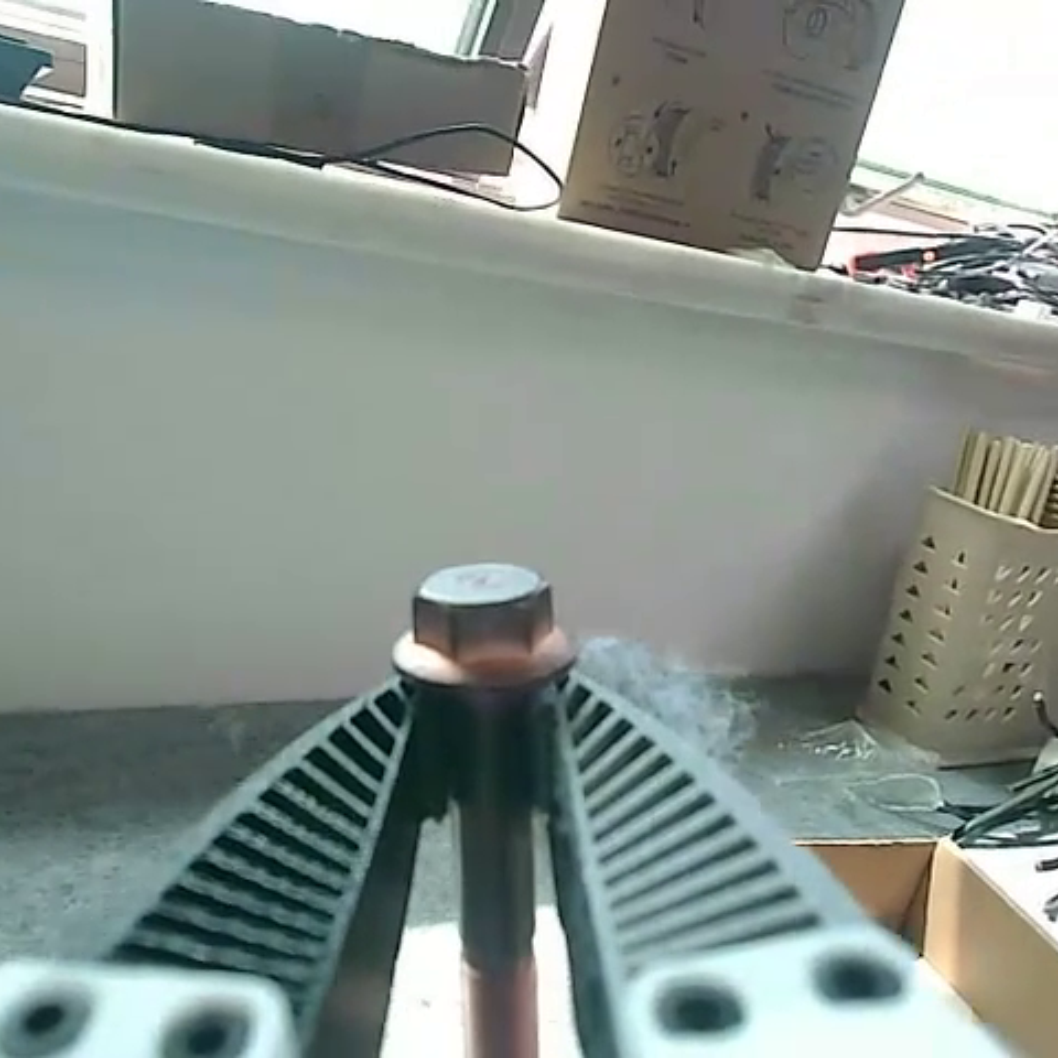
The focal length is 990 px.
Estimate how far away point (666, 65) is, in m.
0.535
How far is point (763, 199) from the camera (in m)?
0.590
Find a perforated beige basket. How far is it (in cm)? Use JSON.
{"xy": [1010, 607], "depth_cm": 59.1}
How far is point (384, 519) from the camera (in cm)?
51.7
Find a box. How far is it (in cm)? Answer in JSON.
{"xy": [726, 109], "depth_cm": 55.9}
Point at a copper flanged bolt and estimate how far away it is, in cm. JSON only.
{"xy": [486, 629], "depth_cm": 11.9}
